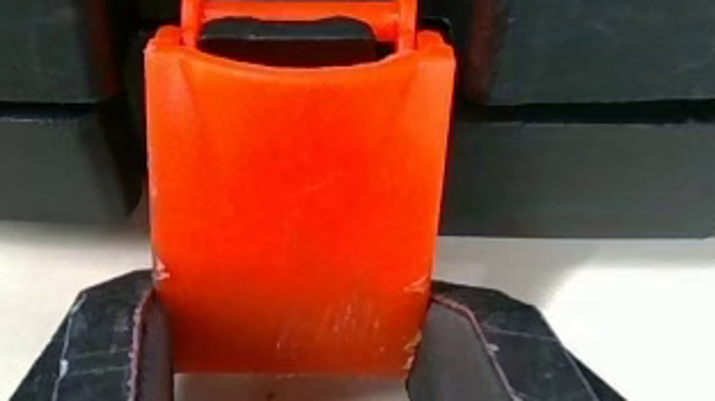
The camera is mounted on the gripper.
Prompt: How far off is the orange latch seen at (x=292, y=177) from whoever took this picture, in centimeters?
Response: 8.5

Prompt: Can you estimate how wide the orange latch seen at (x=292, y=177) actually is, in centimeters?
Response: 2.8

